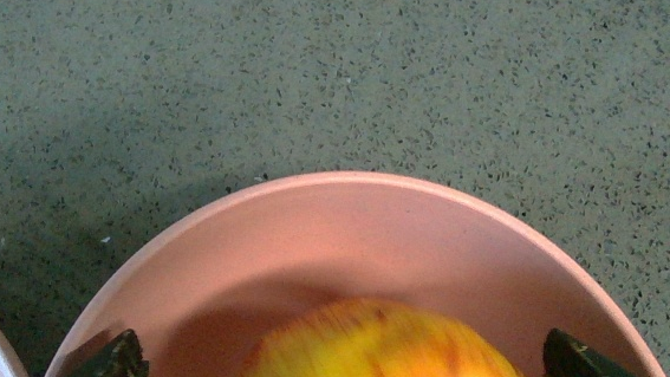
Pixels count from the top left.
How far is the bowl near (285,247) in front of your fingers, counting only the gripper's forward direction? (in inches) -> Roughly 1.1 inches.
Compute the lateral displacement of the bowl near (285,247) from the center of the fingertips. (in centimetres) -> Just about 1.0 centimetres to the left.
